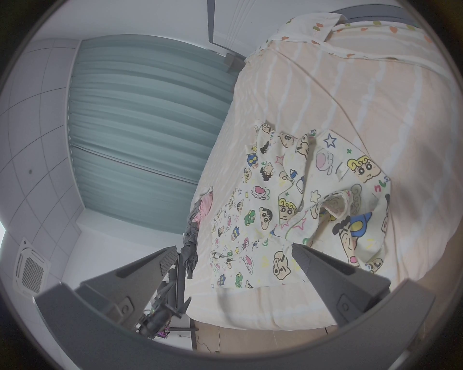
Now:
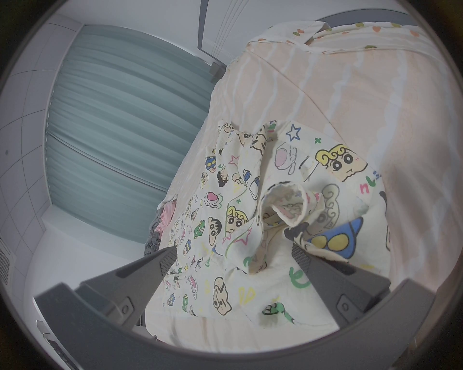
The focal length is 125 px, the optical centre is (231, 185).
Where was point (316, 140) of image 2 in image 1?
[348, 151]
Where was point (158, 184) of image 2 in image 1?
[189, 177]
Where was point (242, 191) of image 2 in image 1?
[289, 186]
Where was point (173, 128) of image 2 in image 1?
[197, 123]
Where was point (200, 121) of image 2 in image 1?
[223, 113]
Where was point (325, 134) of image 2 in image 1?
[354, 145]
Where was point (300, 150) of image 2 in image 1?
[335, 156]
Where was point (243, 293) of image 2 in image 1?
hidden
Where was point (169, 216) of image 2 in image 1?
[208, 207]
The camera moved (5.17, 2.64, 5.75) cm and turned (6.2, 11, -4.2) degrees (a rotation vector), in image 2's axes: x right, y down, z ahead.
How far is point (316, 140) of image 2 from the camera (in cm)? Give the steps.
Match in image 1: (348, 151)
Lens distortion: too large to triangulate
Estimated depth ≈ 11.7 cm
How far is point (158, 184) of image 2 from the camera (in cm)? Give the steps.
Match in image 1: (189, 177)
Lens distortion: too large to triangulate
Estimated depth ≈ 164.4 cm
